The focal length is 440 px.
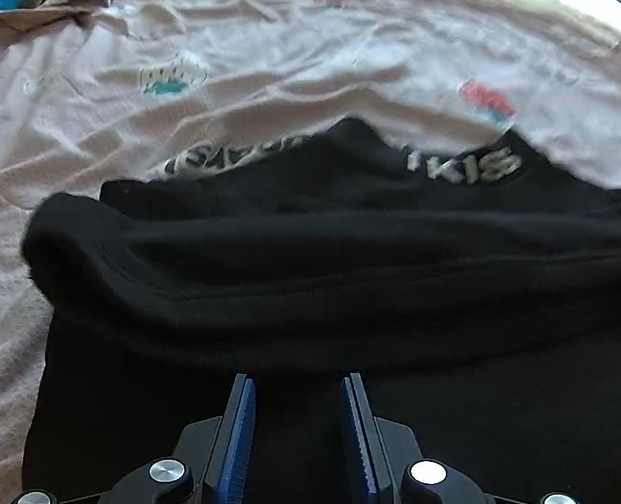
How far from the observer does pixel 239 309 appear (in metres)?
0.141

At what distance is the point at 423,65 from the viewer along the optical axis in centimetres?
41.4

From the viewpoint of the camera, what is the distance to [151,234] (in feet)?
0.500

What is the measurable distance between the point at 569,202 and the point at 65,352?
313 mm

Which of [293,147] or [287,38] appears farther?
[287,38]

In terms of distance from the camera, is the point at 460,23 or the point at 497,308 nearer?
the point at 497,308

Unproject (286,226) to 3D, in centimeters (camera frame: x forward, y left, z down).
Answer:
(16.6, 0.9, -1.0)

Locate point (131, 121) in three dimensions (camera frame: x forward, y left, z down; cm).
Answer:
(28.6, 12.6, -9.5)

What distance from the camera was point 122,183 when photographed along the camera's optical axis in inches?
8.54

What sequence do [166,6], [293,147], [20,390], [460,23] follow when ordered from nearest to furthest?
[20,390], [293,147], [166,6], [460,23]

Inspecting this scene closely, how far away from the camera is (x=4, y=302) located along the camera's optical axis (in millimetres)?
182

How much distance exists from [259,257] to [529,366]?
114 mm

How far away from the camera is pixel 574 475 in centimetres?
12.5

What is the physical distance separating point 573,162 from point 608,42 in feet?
1.739

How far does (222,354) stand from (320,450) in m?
0.043

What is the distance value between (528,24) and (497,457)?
2.286ft

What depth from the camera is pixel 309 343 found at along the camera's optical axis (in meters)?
0.143

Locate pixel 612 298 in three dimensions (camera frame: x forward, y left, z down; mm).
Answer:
(177, -147, 20)

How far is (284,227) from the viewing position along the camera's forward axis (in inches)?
6.53

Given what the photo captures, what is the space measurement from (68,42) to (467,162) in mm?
421

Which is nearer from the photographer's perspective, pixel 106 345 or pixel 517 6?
pixel 106 345

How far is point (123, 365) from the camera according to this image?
0.452 feet

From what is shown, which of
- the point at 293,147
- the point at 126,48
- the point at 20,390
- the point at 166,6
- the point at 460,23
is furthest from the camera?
the point at 460,23
